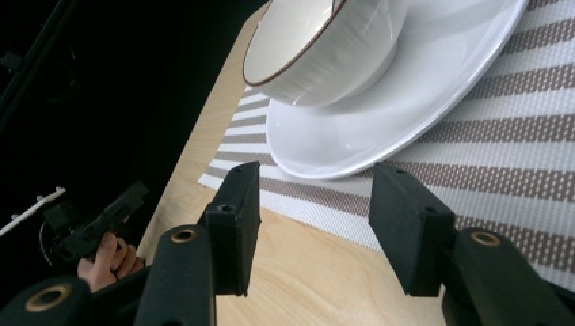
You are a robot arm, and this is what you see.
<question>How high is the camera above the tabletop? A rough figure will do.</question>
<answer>5 inches.</answer>
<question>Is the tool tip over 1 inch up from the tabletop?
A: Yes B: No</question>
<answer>A</answer>
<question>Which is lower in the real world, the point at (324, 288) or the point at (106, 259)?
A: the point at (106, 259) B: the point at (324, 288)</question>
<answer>B</answer>
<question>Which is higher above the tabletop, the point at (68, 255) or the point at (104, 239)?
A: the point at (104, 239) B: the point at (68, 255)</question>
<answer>B</answer>
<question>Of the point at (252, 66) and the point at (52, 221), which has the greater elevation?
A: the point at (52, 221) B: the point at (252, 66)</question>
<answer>A</answer>
